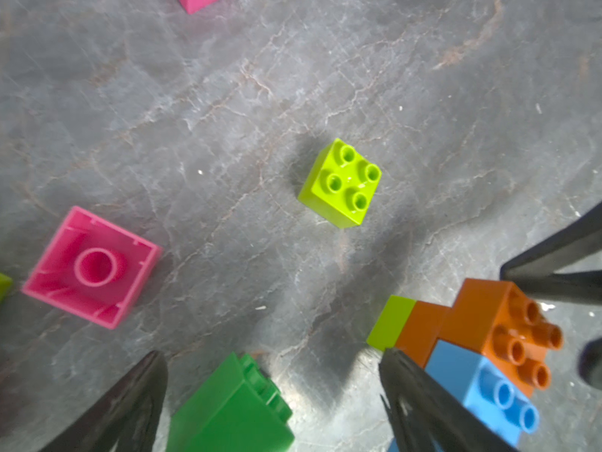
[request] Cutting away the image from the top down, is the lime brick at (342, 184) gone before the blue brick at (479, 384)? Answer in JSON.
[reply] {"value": "yes"}
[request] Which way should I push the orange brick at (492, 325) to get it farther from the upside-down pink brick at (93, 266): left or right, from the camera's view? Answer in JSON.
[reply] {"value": "right"}
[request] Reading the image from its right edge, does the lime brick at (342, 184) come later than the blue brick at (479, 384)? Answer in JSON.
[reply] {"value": "yes"}
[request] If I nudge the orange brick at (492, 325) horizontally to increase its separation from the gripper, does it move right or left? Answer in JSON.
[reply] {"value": "right"}
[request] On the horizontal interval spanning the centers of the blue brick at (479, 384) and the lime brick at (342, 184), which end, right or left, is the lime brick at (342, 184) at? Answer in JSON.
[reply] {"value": "left"}
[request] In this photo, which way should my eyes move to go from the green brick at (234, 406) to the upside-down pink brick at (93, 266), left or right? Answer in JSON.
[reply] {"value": "left"}
